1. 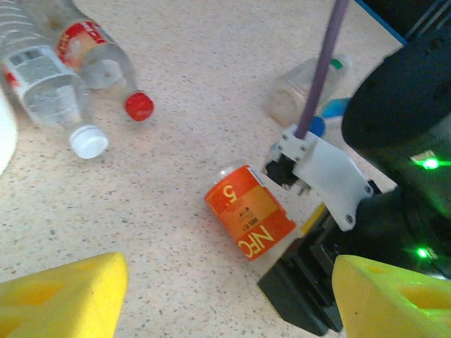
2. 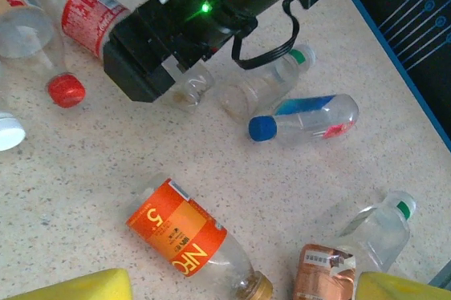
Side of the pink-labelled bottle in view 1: left.
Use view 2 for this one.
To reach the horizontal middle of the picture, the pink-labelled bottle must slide right.
